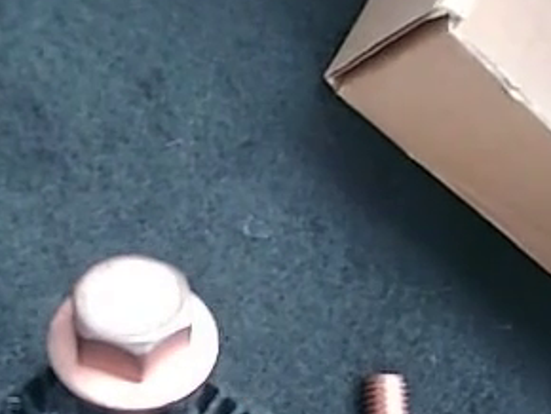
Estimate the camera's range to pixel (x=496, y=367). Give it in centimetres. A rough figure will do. Approximately 20 centimetres.
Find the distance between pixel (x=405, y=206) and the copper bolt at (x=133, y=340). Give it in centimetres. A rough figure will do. Approximately 11 centimetres.
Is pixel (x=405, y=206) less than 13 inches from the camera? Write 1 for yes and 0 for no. 1
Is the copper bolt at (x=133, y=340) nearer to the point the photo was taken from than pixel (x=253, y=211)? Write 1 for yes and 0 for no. 1
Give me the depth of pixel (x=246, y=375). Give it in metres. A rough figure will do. Approximately 0.17 metres.
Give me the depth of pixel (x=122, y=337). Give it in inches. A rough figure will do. Approximately 4 inches.
